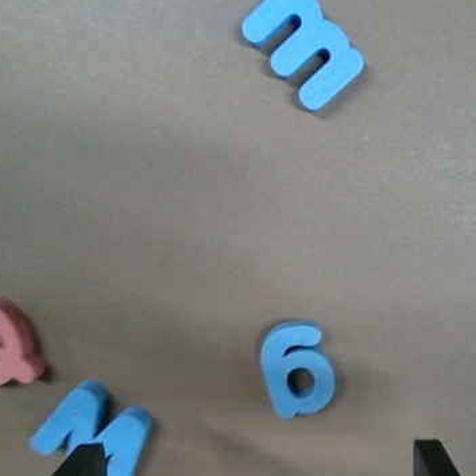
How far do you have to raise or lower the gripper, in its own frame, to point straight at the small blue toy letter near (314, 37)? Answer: up: 129 millimeters
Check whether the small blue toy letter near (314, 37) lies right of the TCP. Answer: yes
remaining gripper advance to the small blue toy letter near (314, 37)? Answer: 16 millimeters
